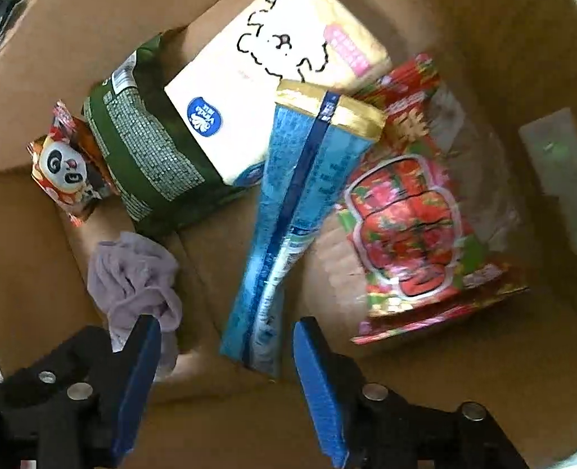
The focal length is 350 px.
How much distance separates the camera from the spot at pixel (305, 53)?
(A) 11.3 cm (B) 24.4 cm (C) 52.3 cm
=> (A)
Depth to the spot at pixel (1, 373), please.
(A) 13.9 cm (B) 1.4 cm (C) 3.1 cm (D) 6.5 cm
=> (A)
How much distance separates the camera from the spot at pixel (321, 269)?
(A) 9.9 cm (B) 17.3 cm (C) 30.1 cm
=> (B)
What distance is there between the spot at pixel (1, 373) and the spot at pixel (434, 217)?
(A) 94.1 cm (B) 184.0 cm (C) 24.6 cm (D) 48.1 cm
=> (C)
